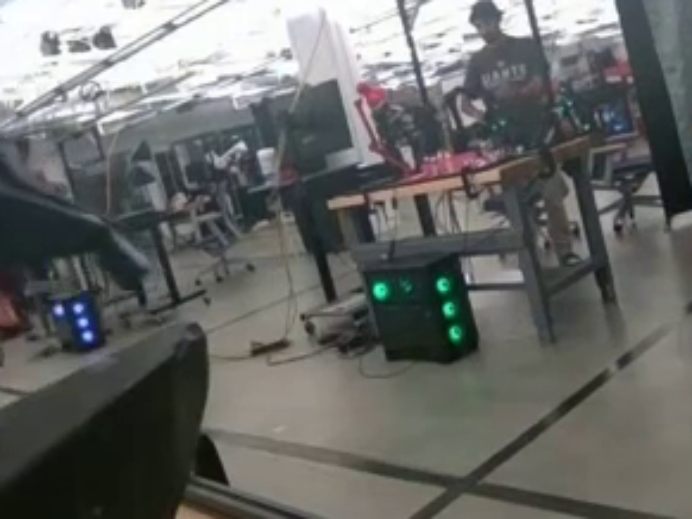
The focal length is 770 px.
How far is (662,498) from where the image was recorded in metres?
1.984

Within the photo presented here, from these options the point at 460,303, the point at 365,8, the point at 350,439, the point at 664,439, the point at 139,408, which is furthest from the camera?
the point at 365,8

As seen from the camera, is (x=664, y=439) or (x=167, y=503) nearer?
(x=167, y=503)

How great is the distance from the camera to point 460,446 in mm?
2662

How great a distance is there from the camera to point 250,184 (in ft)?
16.836

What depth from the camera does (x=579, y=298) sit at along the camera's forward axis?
3904 millimetres

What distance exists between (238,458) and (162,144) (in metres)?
2.627

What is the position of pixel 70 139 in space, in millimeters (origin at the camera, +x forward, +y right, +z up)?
(5162, -1771, 782)

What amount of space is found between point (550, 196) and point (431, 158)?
0.609 meters

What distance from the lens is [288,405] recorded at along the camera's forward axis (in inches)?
141.94

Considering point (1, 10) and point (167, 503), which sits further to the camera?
point (1, 10)

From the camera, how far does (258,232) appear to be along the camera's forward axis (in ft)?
17.035

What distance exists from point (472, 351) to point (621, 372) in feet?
2.933

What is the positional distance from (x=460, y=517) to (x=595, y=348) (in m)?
1.258

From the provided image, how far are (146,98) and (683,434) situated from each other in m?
4.021

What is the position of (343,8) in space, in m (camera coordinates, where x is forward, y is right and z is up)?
(4.958, -0.005, 1.619)

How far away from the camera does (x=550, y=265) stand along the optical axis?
3763mm

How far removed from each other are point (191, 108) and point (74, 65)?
776 millimetres

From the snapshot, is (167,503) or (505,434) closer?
(167,503)

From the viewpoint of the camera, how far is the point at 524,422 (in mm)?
2700

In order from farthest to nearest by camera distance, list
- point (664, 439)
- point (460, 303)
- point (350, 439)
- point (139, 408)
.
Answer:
1. point (460, 303)
2. point (350, 439)
3. point (664, 439)
4. point (139, 408)

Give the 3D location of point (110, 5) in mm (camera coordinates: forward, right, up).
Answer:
(5050, -1492, 1625)

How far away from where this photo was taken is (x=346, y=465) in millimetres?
2796
